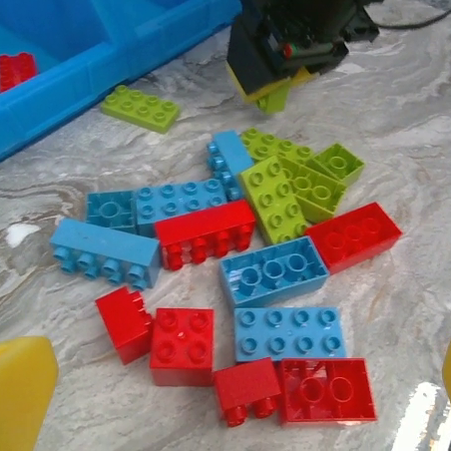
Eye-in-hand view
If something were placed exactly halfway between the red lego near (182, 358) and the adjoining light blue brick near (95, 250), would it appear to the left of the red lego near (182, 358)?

Yes

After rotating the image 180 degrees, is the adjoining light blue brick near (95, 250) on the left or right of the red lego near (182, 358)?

Right

